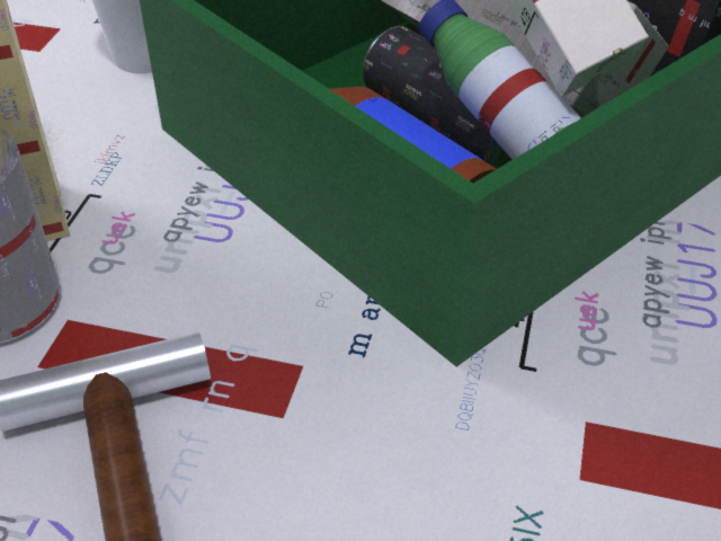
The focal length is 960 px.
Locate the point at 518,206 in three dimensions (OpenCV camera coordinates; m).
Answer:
(0.080, -0.032, 0.485)

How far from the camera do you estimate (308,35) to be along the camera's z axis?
0.733 metres

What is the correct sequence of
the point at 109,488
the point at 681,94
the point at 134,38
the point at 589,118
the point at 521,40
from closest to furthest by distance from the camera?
the point at 109,488
the point at 589,118
the point at 681,94
the point at 521,40
the point at 134,38

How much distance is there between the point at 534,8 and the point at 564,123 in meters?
0.068

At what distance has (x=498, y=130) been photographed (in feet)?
1.910

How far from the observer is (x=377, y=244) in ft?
1.770

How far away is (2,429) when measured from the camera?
496 millimetres

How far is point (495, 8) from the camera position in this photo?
0.668 metres

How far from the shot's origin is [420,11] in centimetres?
70.2

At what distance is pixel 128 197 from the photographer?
0.643 meters

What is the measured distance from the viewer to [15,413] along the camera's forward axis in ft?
1.611

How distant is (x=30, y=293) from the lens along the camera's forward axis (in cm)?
53.8

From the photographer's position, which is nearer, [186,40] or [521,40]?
[186,40]

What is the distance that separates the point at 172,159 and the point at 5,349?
190 millimetres

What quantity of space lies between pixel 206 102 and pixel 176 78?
3.5 centimetres

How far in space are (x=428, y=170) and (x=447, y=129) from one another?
0.189 meters

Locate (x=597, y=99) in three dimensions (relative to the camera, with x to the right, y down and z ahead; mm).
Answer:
(159, -115, 643)

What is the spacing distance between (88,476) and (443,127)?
327 mm

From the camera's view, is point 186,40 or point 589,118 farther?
point 186,40

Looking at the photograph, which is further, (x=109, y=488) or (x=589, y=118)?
(x=589, y=118)

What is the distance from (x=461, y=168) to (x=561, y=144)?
0.291 feet

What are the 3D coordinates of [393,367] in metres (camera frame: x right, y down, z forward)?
(0.019, 0.055, 0.537)

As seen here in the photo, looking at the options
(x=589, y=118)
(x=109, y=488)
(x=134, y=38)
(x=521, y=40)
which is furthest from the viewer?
(x=134, y=38)
